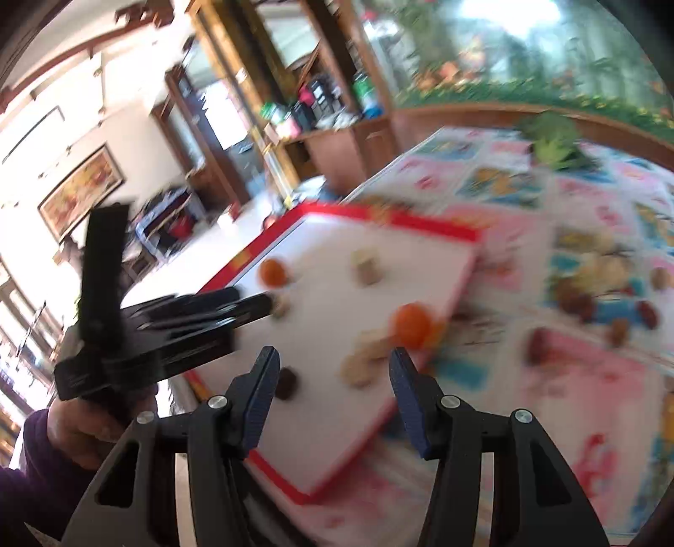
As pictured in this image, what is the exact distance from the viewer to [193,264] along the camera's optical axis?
257.8 centimetres

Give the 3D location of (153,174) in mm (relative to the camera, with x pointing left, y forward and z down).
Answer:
(3217, 3495, -1966)

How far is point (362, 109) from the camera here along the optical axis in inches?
49.93

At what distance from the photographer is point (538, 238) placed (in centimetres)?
20.3

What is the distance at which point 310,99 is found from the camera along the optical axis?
1.474 m

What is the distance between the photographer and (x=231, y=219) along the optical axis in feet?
9.950

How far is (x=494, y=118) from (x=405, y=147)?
0.571 m

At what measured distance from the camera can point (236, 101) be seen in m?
1.702

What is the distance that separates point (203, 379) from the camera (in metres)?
0.220

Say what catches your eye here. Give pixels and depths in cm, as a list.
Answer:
- dark red date (287, 382): 18.9 cm

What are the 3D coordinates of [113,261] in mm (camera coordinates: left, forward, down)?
(116, 99, -12)

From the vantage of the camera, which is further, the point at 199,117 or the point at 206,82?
the point at 206,82

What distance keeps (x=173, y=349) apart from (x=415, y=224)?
0.242m

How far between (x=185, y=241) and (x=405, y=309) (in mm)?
3952

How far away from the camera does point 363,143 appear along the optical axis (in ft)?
4.335

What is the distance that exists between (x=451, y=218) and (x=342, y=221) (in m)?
0.138

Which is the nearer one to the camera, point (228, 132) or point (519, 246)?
point (519, 246)

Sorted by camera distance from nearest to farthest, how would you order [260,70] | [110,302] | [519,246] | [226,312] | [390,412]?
[110,302], [390,412], [226,312], [519,246], [260,70]
